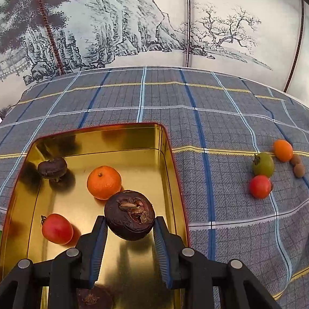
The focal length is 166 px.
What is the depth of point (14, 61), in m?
0.432
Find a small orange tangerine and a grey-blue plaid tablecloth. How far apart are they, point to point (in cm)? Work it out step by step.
Small orange tangerine: at (103, 182), depth ≈ 17.4 cm
Grey-blue plaid tablecloth: at (226, 125), depth ≈ 24.9 cm
Gap in the image plane ≈ 22.3 cm
Depth gap = 24.9 - 17.4 = 7.5 cm
Straight-line distance = √(gap in the image plane² + depth gap²) = √(22.3² + 7.5²) = 23.5 cm
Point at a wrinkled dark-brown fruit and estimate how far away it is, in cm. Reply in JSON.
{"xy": [52, 168], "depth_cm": 18.9}
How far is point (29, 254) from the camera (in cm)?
15.9
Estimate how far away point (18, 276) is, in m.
0.053
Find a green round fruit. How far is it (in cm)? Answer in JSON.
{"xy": [262, 164], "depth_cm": 16.8}
